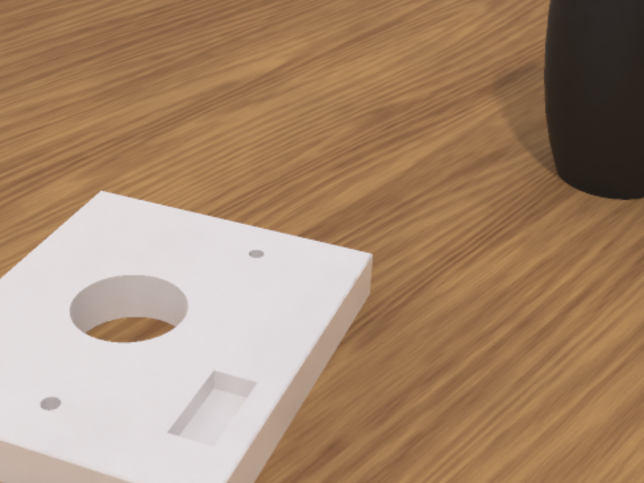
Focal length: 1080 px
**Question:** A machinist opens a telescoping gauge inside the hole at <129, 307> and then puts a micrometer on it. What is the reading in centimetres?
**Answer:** about 3.0 cm

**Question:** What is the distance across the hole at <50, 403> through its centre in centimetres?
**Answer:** about 0.5 cm

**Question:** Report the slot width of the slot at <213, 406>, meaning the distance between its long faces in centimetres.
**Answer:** about 1.1 cm

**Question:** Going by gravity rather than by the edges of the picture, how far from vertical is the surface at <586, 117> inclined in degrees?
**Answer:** about 11 deg

